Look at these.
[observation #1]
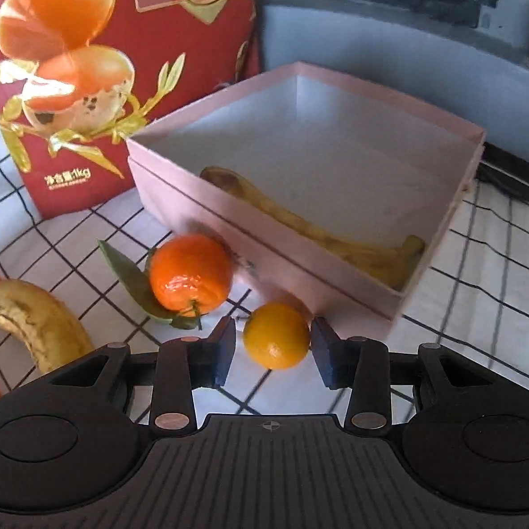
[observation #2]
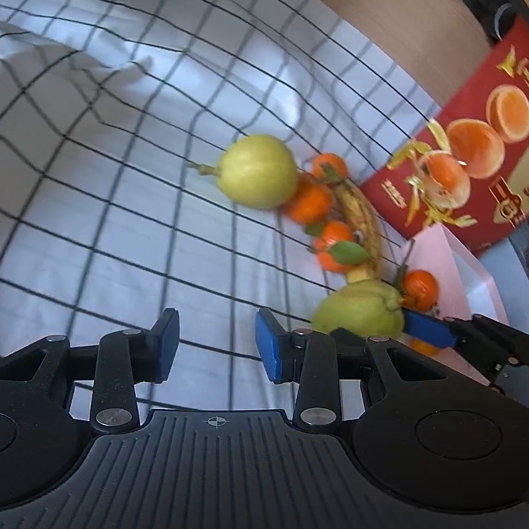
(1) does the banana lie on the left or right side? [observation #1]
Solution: Left.
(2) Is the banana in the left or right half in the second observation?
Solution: Right.
